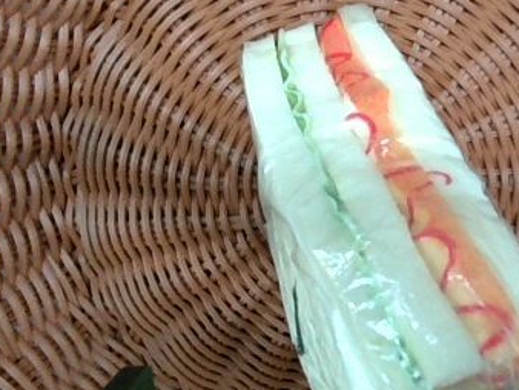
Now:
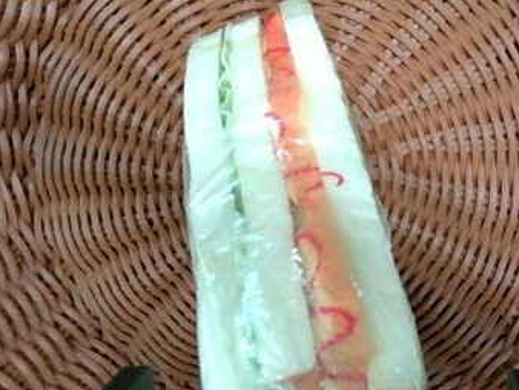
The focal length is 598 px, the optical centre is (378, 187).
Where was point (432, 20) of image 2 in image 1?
[455, 2]
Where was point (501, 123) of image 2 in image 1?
out of view
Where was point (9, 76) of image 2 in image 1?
[37, 153]
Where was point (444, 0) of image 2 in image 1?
out of view
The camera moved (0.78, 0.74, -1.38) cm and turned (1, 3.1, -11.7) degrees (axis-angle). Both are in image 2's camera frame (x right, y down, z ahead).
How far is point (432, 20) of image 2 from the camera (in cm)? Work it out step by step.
In image 1: (455, 2)
Lens distortion: small
With the camera's turn undone = (455, 2) rotated by (-1, -3.1, 11.7) degrees = (457, 30)
Parallax in x = 457 - 432 = 25 px
Pixels from centre = 457 - 378 = 79 px
Depth = (focal length · move right - pixels from centre · move ahead) / parallax = (598 · 0.78 - 79 · (-1.38)) / 25 = (466.44 - (-109.02)) / 25 = 575.46 / 25 = 23.0 cm
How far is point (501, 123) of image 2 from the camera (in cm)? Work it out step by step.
In image 1: out of view, so can't triangulate
Estimated depth ≈ 23.6 cm
